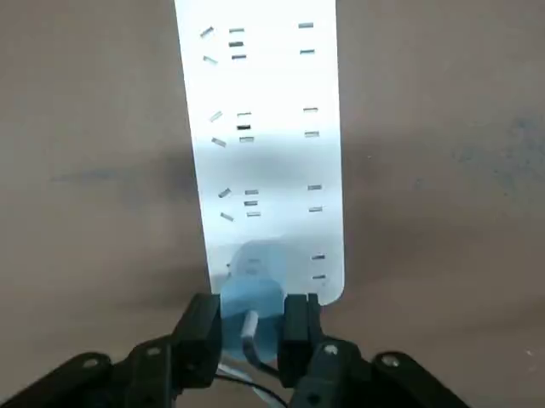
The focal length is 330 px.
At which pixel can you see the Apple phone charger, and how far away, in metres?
[252, 286], 0.134 metres

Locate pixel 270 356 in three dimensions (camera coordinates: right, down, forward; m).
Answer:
(-0.002, 0.061, 0.134)

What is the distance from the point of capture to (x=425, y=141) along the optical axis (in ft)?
0.662

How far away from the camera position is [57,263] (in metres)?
0.212

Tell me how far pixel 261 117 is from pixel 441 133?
112mm

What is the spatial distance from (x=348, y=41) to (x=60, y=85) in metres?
0.167

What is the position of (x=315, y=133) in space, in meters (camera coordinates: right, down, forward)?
(0.022, -0.040, 0.176)

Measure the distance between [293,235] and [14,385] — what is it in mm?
228

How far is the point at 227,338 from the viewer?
0.134 m

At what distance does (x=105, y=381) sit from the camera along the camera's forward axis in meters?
0.092

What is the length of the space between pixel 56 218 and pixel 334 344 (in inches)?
7.47

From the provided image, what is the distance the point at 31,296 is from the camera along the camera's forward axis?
21.7 cm

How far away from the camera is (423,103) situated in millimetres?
197

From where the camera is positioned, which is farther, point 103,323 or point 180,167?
point 103,323

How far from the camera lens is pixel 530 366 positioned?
24.3cm

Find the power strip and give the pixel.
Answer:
(260, 127)

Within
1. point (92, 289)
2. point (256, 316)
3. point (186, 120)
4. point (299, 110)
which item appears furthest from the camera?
point (92, 289)

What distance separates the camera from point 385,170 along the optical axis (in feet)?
0.673

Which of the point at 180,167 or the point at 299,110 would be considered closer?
the point at 299,110
